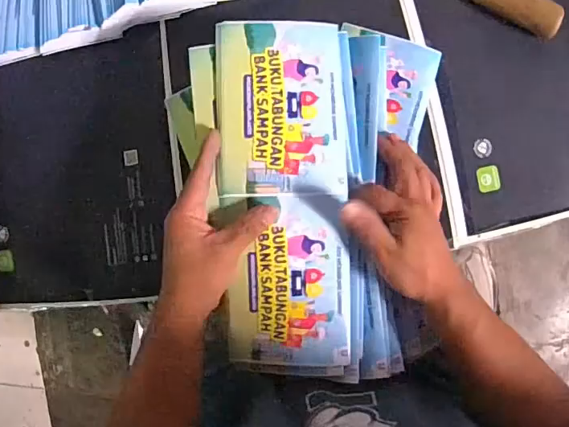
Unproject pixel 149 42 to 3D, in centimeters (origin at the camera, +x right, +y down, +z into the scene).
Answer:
(-15.9, -19.8, 54.0)

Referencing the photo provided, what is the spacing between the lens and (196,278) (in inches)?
16.15

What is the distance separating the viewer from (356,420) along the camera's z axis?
1.259 feet

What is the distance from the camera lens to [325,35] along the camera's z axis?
42.9cm

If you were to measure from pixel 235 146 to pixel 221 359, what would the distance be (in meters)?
0.198

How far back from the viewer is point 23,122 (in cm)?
54.8

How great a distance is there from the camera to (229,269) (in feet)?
1.379

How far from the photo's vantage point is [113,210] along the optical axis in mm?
531

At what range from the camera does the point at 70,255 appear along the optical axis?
534 millimetres

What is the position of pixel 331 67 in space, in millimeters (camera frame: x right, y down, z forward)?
(43, -129, 428)

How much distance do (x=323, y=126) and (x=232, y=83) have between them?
0.289ft

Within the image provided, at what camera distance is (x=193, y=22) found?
0.541 m

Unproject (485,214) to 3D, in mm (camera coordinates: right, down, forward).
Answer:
(210, 6, 493)

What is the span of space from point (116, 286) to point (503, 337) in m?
0.401

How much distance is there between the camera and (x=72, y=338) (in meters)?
1.372

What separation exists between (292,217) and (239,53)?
0.150 m
